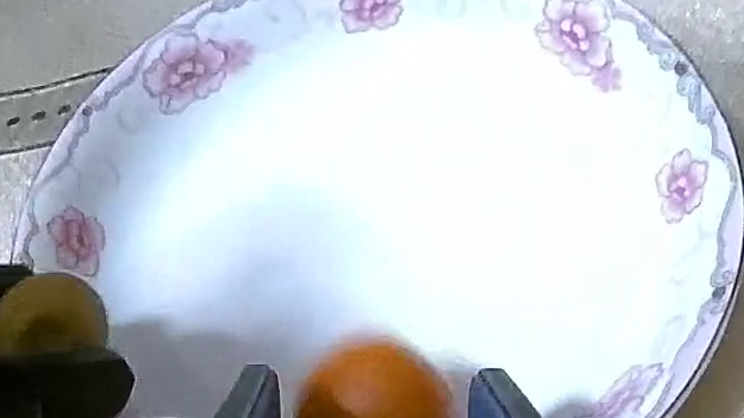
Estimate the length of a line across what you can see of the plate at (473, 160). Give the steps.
Actual span: about 16.6 cm
Opposite edges: (125, 413), (679, 51)
Apparent span = sqrt((679 - 125)^2 + (413 - 51)^2) = 662 px
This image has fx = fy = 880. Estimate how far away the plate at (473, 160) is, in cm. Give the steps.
Distance from the camera = focal length * actual span / apparent span = 880 * 16.6 / 662 = 22.1 cm
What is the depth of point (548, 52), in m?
0.245
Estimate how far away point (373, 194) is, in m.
0.239
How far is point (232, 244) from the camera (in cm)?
23.6
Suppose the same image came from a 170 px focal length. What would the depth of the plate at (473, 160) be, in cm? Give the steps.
Distance from the camera = focal length * actual span / apparent span = 170 * 16.6 / 662 = 4.3 cm
